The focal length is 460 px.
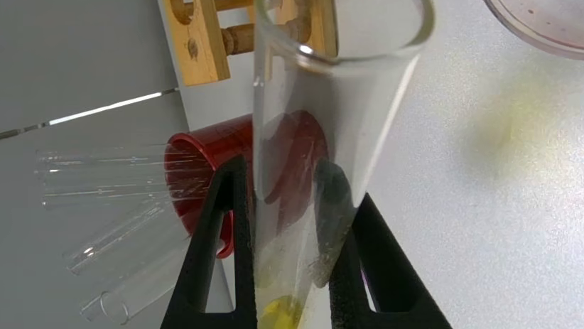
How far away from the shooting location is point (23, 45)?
0.361 meters

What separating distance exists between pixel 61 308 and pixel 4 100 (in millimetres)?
193

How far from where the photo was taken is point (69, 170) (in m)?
0.394

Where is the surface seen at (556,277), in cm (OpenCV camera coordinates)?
(12.1, 5.2, 22.1)

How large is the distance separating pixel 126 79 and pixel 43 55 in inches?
2.88

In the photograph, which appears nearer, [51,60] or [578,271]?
[578,271]

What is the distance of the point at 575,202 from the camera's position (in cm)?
20.5

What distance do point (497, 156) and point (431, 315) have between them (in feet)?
0.534

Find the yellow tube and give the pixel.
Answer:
(317, 149)

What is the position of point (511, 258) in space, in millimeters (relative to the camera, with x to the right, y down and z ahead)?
(107, 46, 234)

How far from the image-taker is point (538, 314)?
0.233 meters

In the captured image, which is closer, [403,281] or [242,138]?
[403,281]

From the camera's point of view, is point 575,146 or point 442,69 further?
point 442,69

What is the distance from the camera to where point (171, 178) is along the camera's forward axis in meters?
0.302

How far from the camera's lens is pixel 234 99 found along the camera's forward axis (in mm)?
377

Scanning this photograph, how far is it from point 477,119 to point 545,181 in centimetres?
4.0

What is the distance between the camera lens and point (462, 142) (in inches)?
9.28

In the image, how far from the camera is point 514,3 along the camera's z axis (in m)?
0.166
